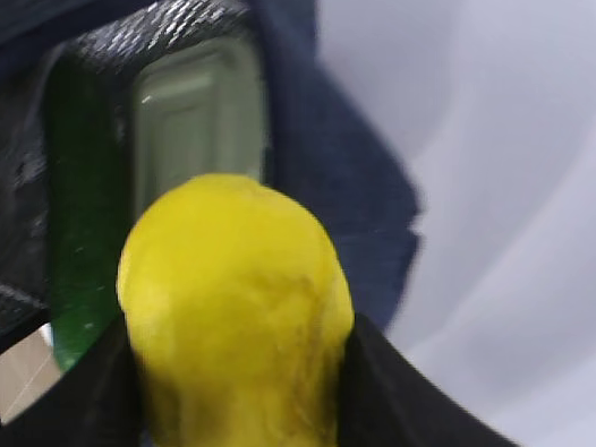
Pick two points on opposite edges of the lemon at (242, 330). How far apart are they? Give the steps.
True span ≈ 4.3 cm
Edges: (135, 355), (352, 305)
Span in pixels = √((352 - 135)² + (355 - 305)²) = 223 px
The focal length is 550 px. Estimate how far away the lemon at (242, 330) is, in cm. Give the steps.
Distance from the camera = focal length · true span / span in pixels = 550 · 4.3 / 223 = 10.6 cm
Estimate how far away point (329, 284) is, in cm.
10.6
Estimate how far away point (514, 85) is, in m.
0.268
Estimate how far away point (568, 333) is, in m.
0.251
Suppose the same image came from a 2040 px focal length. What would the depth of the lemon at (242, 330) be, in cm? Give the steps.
Distance from the camera = focal length · true span / span in pixels = 2040 · 4.3 / 223 = 39.3 cm
